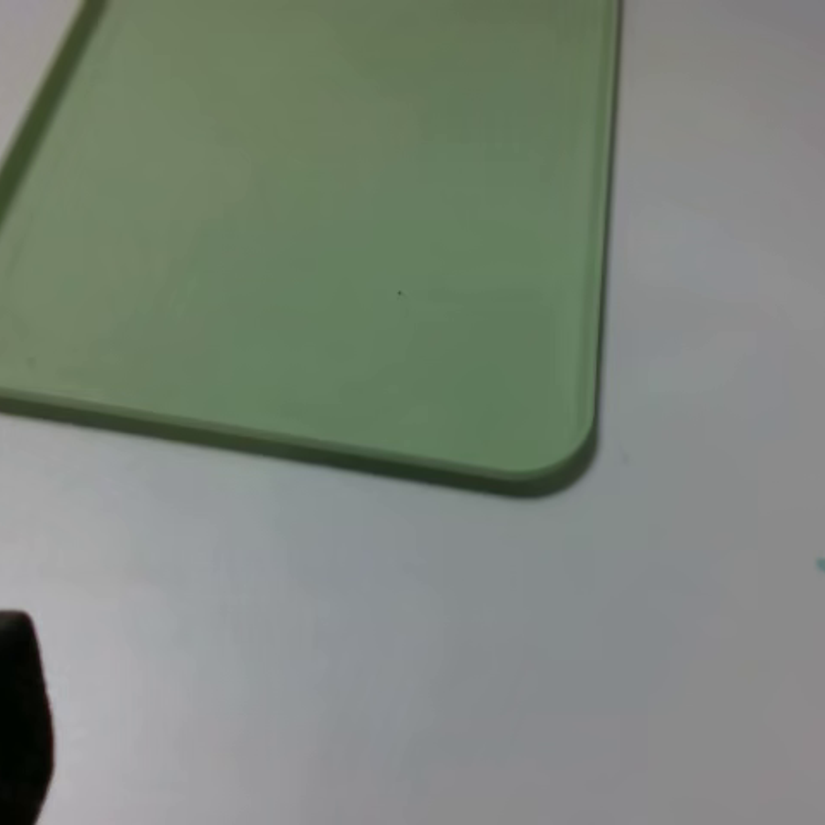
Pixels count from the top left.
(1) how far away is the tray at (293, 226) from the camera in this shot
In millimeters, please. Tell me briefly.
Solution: About 463 mm from the camera.
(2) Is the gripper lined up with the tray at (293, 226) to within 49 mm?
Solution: No.
